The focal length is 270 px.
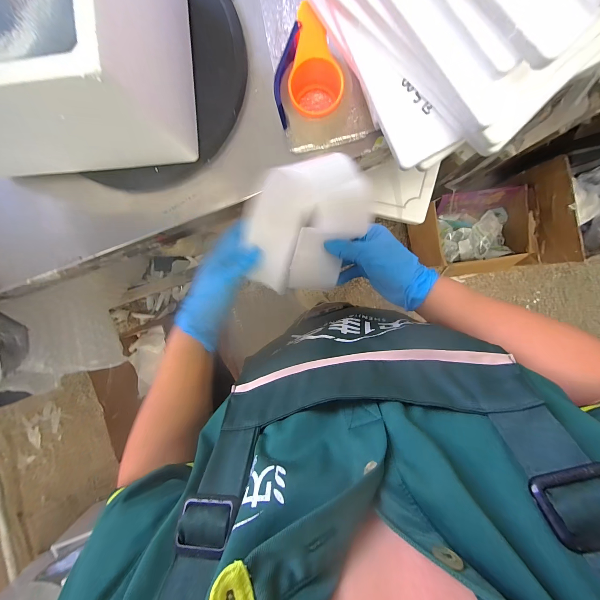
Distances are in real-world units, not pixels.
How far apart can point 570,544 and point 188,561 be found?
0.641ft

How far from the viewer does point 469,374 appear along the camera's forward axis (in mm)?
203

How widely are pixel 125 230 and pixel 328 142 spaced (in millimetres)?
404

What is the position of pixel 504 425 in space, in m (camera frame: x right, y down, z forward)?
(0.129, 0.079, 0.173)

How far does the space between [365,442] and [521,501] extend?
82 millimetres

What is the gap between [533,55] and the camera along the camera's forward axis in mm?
216

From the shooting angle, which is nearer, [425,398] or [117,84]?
[425,398]

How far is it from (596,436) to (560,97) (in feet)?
1.685

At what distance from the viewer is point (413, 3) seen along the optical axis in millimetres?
246

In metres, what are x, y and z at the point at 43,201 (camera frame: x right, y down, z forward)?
(-0.482, -0.185, 0.515)

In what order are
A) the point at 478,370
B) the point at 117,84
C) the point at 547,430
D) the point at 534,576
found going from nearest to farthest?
the point at 534,576, the point at 547,430, the point at 478,370, the point at 117,84

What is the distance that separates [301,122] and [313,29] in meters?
0.112

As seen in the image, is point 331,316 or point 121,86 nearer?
point 121,86

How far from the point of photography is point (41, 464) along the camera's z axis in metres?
1.420

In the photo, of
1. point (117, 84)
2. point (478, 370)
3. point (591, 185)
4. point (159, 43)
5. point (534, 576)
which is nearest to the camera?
point (534, 576)

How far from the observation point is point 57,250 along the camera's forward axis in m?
0.525

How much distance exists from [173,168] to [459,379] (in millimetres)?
511

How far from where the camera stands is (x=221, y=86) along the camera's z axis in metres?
0.453

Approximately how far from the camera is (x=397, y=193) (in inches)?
22.82

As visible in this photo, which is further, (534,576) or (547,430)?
(547,430)

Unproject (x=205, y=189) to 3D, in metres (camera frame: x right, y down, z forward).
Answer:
(-0.165, -0.194, 0.481)

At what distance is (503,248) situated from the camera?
0.946 metres

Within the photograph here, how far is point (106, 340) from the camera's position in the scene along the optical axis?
0.790 m
